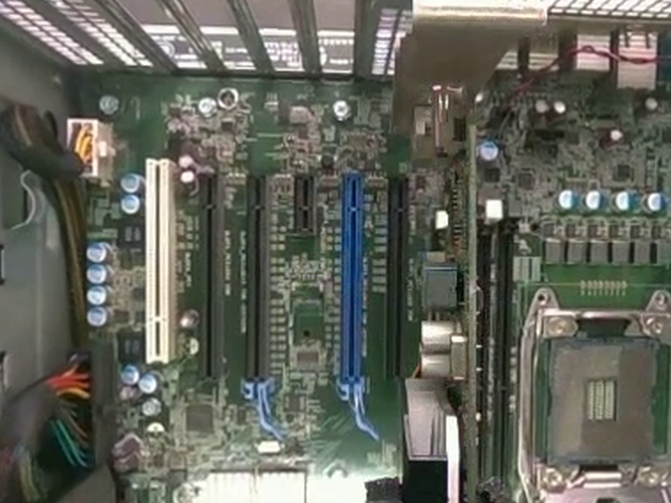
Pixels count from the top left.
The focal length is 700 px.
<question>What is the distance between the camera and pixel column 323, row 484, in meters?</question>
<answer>0.312m.</answer>
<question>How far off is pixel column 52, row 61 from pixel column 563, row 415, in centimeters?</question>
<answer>26.6cm.</answer>
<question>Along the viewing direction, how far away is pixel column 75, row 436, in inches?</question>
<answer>11.1in.</answer>
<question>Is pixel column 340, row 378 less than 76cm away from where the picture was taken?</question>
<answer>Yes.</answer>
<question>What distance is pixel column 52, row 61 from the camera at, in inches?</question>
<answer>11.7in.</answer>
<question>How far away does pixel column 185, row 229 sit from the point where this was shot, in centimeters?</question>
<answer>31.4cm.</answer>
